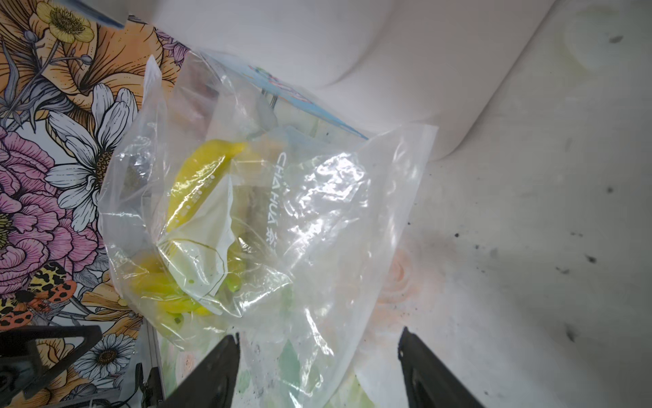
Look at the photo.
how far away is the surface at <228, 348> from the camera in this shot
A) 4.9 centimeters
B) 8.3 centimeters
B
Estimate the distance between the camera and the surface at <373, 385>.
A) 29.5 centimeters
B) 15.4 centimeters
B
How much distance separates the camera from the surface at <73, 288>?
A) 105.8 centimeters
B) 49.5 centimeters
C) 72.4 centimeters
B
